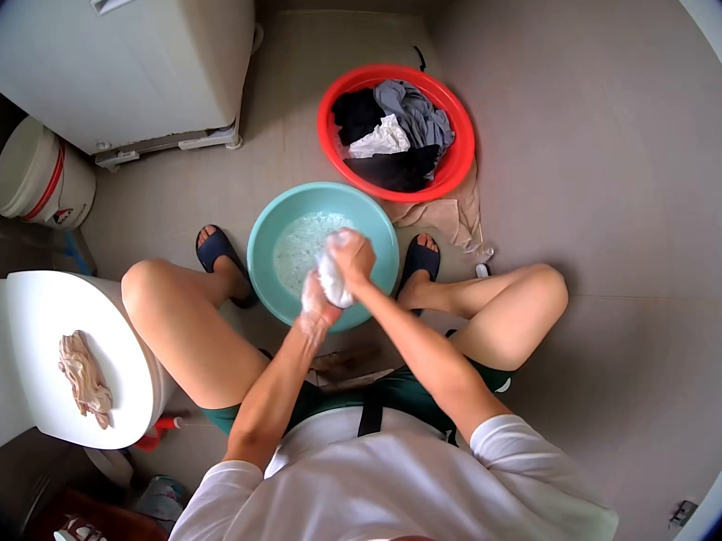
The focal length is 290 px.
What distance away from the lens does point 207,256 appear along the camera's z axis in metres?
0.71

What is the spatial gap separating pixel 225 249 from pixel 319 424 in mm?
534

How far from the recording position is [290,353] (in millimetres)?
419

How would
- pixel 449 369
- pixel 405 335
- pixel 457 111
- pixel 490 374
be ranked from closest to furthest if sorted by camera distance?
1. pixel 449 369
2. pixel 405 335
3. pixel 490 374
4. pixel 457 111

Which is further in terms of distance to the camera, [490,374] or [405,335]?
[490,374]

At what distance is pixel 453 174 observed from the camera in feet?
2.53

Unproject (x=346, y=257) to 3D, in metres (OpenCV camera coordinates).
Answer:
(-0.025, -0.021, 0.479)

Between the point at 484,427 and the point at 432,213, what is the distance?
26.09 inches

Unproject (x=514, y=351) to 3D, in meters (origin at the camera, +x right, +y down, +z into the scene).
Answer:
(0.245, 0.131, 0.402)

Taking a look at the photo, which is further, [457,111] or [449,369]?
[457,111]

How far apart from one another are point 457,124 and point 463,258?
42.0 cm

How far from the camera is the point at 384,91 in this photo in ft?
2.34

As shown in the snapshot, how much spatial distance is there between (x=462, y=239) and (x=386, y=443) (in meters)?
0.67

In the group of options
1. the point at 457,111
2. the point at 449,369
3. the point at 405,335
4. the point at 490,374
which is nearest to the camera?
the point at 449,369

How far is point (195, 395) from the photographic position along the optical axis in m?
0.35

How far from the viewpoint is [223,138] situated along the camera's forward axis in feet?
2.23

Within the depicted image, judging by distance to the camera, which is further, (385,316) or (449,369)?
(385,316)

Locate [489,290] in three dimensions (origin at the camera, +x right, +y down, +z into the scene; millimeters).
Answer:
(238, 38, 496)

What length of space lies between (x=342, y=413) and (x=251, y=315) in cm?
53.9

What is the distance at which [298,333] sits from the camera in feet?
1.45

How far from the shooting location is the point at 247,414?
0.35m

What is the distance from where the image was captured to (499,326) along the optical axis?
1.365 ft

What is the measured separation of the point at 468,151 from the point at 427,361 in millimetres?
638
